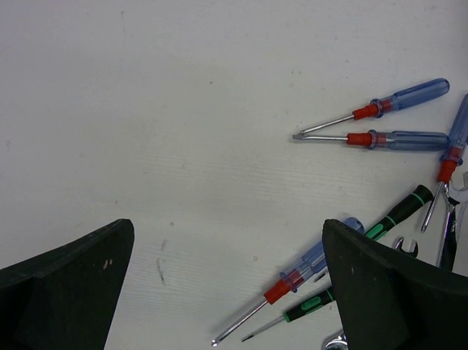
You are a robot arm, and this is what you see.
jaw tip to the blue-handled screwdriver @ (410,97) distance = 27.3 centimeters
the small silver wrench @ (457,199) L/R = right
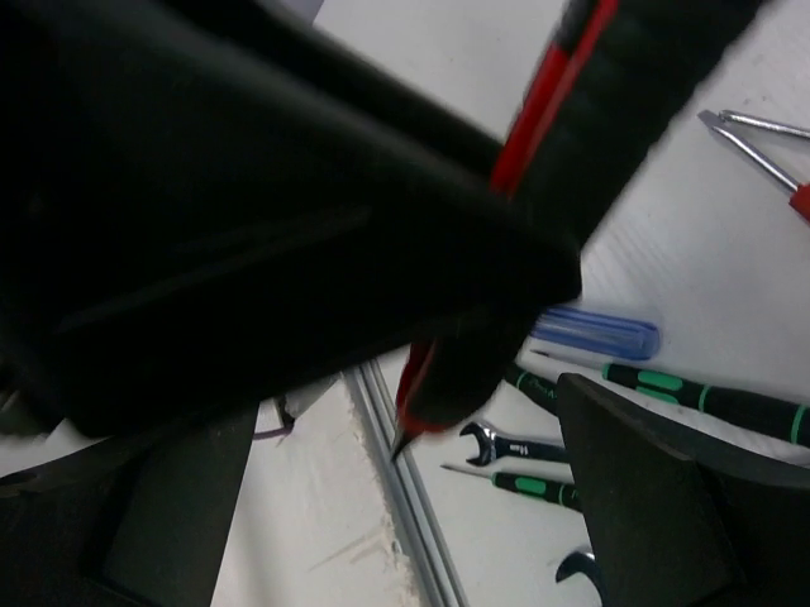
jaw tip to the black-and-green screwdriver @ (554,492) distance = 16.5 centimeters
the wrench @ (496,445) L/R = right
